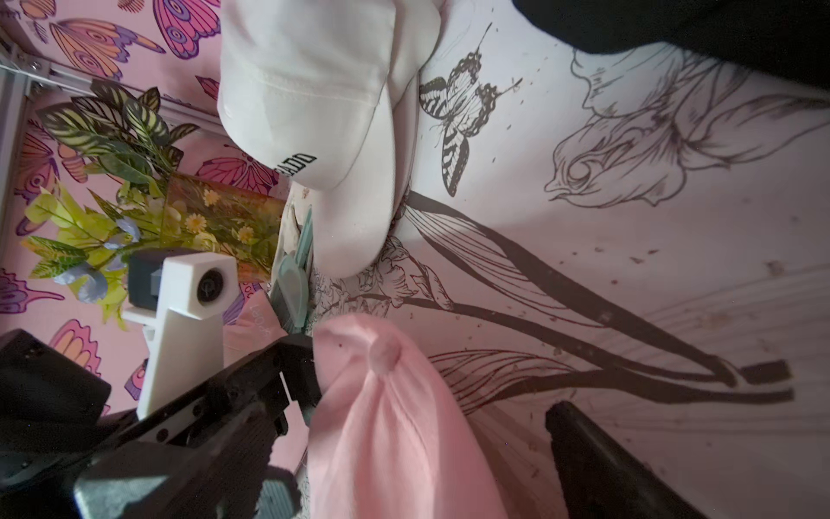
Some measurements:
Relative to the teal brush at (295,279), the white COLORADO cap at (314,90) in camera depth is closer.
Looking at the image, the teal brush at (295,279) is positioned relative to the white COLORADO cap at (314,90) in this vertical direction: down.
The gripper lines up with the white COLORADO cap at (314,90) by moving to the left.
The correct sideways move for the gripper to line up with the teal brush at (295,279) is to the left.
